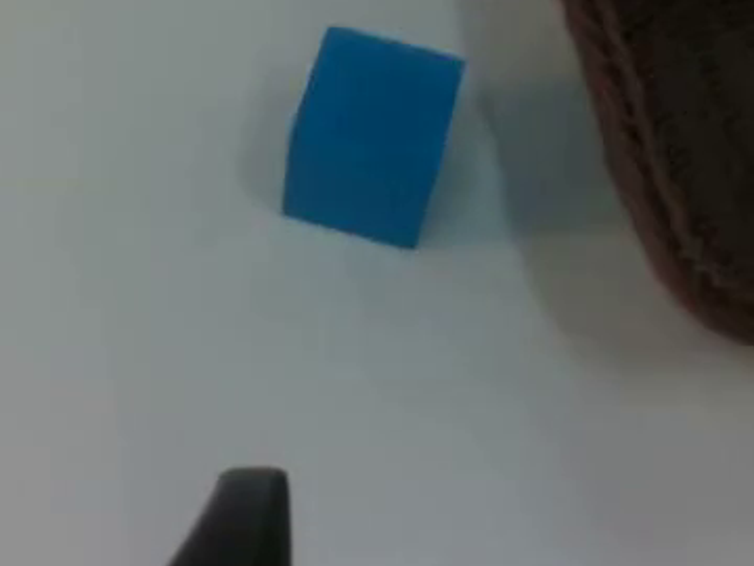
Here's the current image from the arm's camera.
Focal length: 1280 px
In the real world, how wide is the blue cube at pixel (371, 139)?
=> My estimate is 4.9 cm.
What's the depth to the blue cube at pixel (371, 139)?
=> 41.3 cm from the camera.
